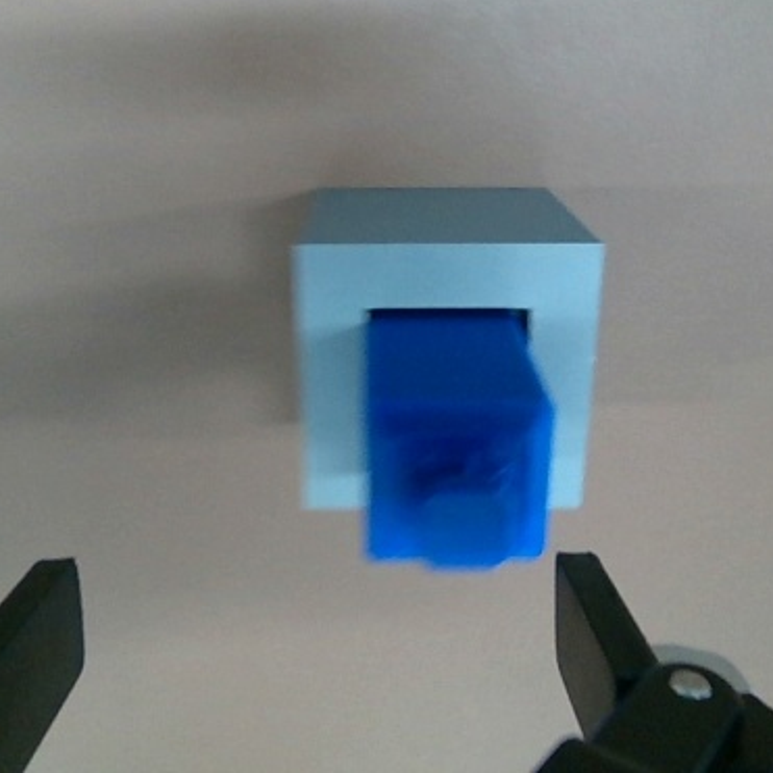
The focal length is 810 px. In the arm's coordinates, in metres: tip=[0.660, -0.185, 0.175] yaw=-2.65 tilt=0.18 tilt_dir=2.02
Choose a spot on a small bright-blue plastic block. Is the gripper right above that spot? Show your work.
Small bright-blue plastic block: pixel (457, 399)
Going straight down, the gripper lands at: (347, 350)
Gap right in the image ~ 0.028 m
Gap up in the image ~ 0.009 m, after correcting for the viewing angle (in raw pixels, the point is below the landing spot)
Image right, in the arm's axes = (cos(yaw), sin(yaw)) = (cos(-2.65), sin(-2.65)) = (-0.882, -0.472)
Image up, in the arm's axes = (-sin(yaw), cos(yaw)) = (0.472, -0.882)
Move = gap right * image right + gap up * image up = 0.028 * (-0.882, -0.472) + 0.009 * (0.472, -0.882) = (-0.020, -0.021) m
Target = tip + move = (0.660, -0.185) + (-0.020, -0.021) = (0.640, -0.206) m
Length of the move = sqrt((-0.020)**2 + (-0.021)**2) = 0.029 m
Lined up (within 0.02 m)? 0.029 >= 0.02, so no
